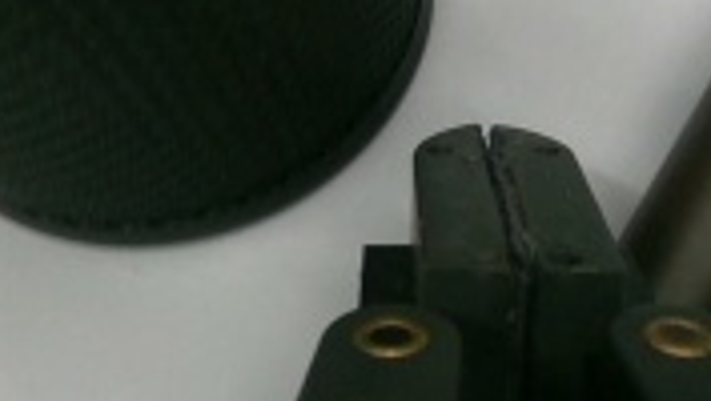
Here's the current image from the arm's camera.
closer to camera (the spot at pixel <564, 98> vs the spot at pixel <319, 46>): The spot at pixel <319, 46>.
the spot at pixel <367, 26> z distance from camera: 11.0 cm.
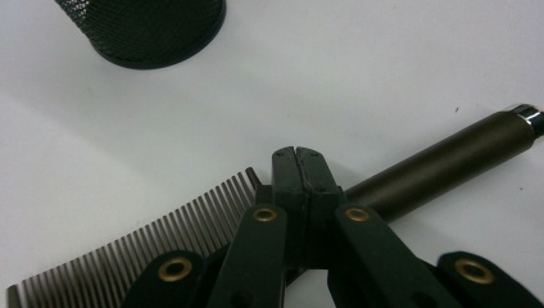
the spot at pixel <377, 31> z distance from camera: 15.6 cm.
